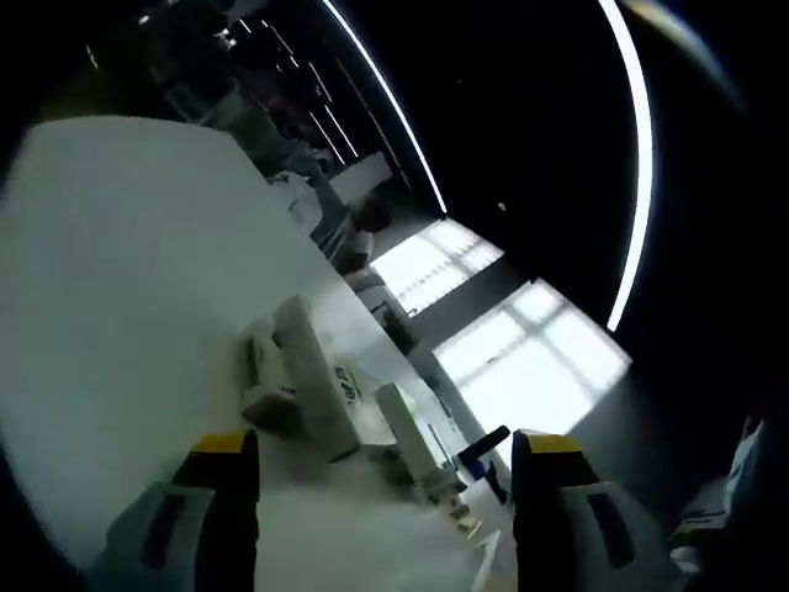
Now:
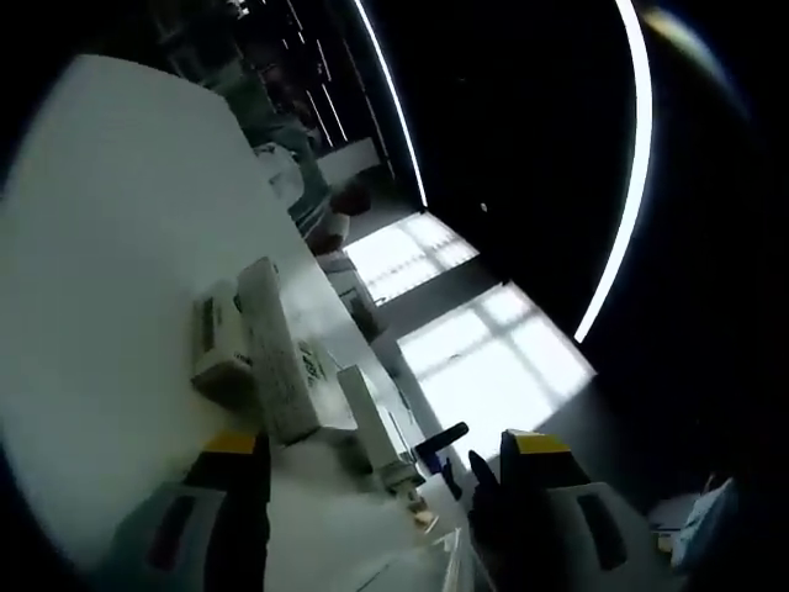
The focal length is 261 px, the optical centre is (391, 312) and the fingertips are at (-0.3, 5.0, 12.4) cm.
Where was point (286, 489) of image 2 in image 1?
[330, 502]
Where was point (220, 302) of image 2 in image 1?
[260, 341]
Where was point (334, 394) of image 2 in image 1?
[372, 412]
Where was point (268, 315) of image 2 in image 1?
[305, 349]
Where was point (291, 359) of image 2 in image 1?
[330, 387]
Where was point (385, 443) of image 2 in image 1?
[424, 454]
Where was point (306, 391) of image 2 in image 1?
[346, 413]
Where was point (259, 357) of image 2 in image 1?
[301, 386]
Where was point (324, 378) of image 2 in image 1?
[362, 398]
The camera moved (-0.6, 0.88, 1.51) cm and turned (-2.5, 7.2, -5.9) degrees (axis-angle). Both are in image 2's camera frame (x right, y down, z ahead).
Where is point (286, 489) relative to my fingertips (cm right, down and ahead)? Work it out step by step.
Same point in image 1: (330, 502)
Lens distortion: too large to triangulate
Depth by eye ~ 13.4 cm
Right of the camera ~ -6.9 cm
Down from the camera ~ 11.7 cm
From the fingertips = (right, down, depth) - fingertips = (-6.9, 11.7, 13.4) - (-0.3, 5.0, 12.4) = (-6.6, 6.7, 1.0) cm
Would closing now pinch that exact spot? no
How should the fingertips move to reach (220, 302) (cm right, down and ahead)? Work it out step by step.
Same point in image 1: (260, 341)
Lens distortion: too large to triangulate
Depth by eye ~ 13.5 cm
Right of the camera ~ -10.5 cm
Down from the camera ~ -0.6 cm
From the fingertips = (right, down, depth) - fingertips = (-10.5, -0.6, 13.5) - (-0.3, 5.0, 12.4) = (-10.2, -5.6, 1.1) cm
Would closing now pinch that exact spot? no
